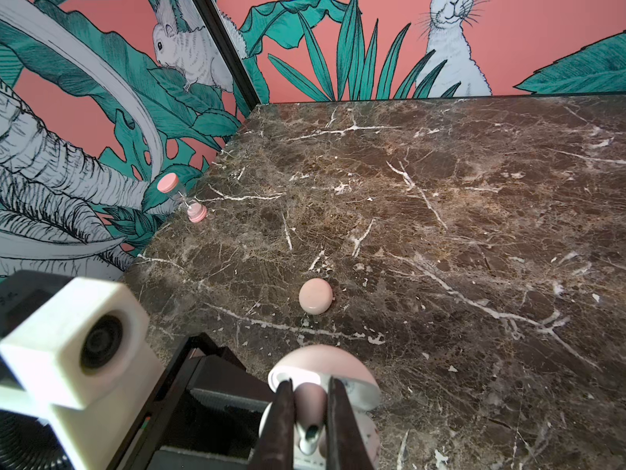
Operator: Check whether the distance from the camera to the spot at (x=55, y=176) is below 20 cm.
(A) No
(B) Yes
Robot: (A) No
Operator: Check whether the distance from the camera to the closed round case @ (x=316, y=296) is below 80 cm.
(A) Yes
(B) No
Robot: (A) Yes
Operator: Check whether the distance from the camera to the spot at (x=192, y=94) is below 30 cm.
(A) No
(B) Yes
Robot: (A) No
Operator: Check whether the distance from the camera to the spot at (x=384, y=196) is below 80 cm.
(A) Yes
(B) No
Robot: (A) Yes
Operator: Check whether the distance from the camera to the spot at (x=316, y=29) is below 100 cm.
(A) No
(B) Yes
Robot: (B) Yes
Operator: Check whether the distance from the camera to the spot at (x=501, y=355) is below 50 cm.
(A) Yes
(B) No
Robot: (A) Yes
